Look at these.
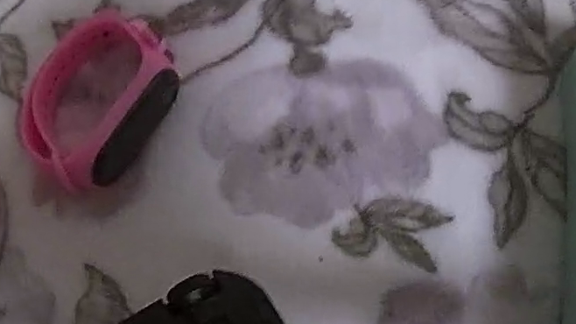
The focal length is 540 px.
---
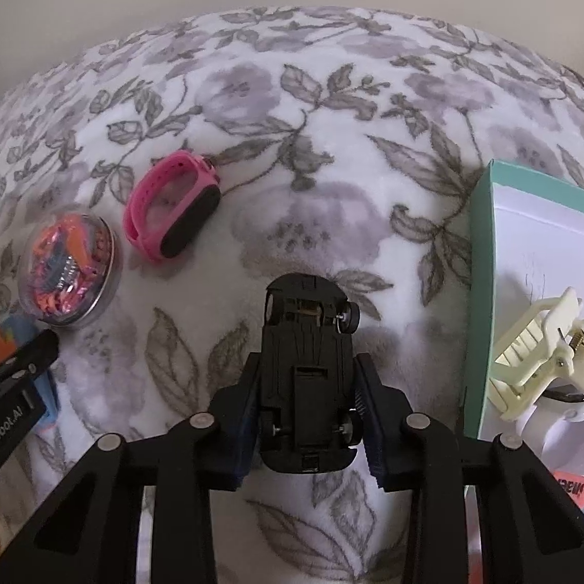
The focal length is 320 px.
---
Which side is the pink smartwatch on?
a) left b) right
a)
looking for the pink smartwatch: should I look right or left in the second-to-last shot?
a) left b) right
a)
